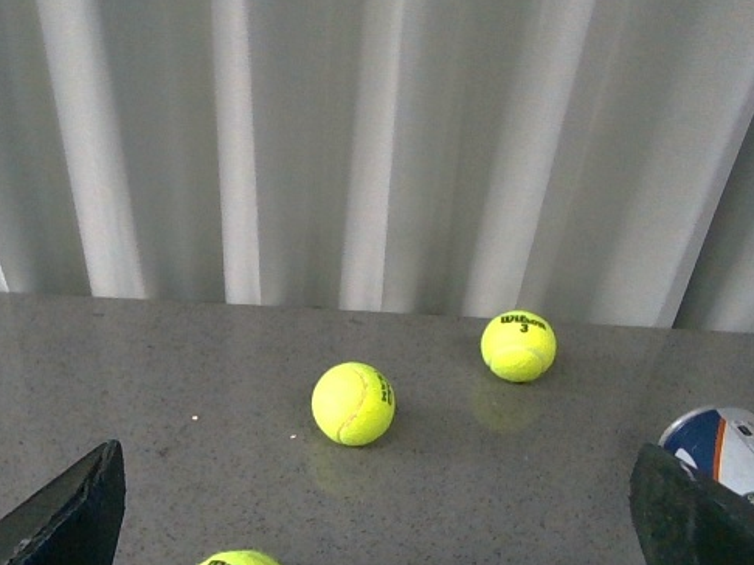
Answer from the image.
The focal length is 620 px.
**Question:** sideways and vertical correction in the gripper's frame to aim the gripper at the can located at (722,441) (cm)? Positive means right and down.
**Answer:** (23.8, 17.1)

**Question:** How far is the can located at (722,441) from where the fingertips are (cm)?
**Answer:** 36.2

